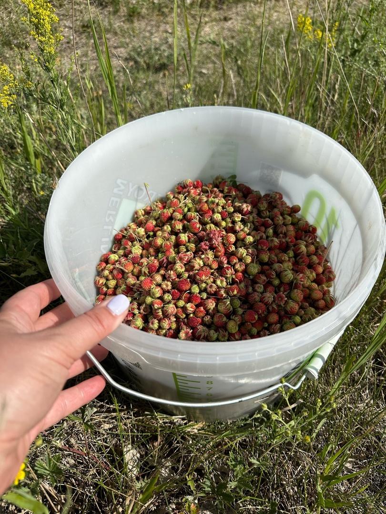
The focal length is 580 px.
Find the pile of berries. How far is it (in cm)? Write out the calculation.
Pixel: (218, 264)
Edge pixels: (98, 264), (329, 266)
Size in pixels = √((329 − 98)² + (266 − 264)²) = 231 px
Physical size ≈ 20.5 cm
Depth = focal length × physical size ÷ size in pixels = 580 × 20.5 ÷ 231 = 51.5 cm
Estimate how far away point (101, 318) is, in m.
0.377
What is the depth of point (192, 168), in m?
0.591
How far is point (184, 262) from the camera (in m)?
0.516
